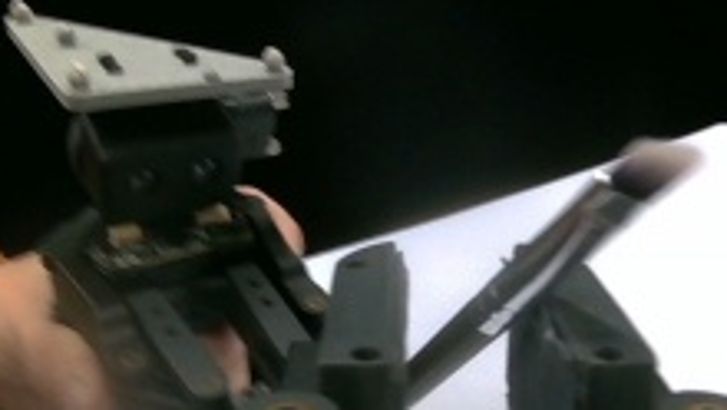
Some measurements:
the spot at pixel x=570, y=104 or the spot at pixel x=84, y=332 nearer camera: the spot at pixel x=84, y=332
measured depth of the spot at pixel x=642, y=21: 128.7 cm
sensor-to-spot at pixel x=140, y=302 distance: 20.0 cm
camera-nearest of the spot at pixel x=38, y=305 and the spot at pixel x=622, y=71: the spot at pixel x=38, y=305
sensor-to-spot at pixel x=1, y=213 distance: 108.4 cm
